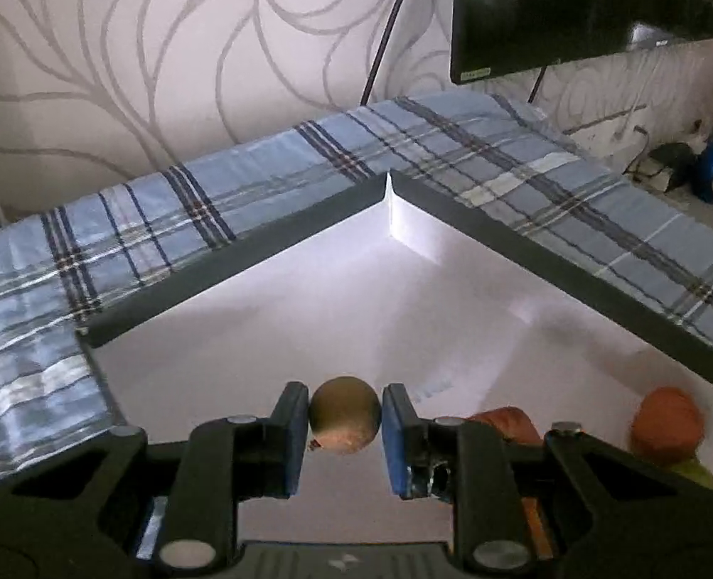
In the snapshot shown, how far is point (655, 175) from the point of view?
100.1 cm

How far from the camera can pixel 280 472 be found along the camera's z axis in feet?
0.333

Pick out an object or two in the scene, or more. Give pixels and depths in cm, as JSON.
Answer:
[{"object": "tray", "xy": [232, 253], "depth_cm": 23.1}, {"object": "small brown round fruit", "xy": [345, 415], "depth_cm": 13.3}]

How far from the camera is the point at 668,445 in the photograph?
160mm

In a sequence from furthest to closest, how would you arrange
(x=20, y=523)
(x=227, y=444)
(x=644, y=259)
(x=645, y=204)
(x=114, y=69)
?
(x=114, y=69)
(x=645, y=204)
(x=644, y=259)
(x=227, y=444)
(x=20, y=523)

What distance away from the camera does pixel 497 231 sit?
237 mm

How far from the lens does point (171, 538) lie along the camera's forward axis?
6.4 centimetres

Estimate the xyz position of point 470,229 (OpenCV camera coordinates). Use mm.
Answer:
(54, -28, 245)

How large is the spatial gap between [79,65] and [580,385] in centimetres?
42.9

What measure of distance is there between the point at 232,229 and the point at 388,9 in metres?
0.345

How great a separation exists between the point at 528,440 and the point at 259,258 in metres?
0.141

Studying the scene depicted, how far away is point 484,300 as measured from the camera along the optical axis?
24.9 cm

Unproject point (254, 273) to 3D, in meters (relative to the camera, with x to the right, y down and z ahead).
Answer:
(-0.046, -0.007, 0.238)

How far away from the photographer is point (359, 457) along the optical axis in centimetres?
19.1

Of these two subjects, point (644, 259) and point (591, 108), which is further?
point (591, 108)

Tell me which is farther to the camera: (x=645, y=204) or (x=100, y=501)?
(x=645, y=204)

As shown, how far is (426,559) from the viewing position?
0.204 ft

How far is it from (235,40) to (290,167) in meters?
0.187
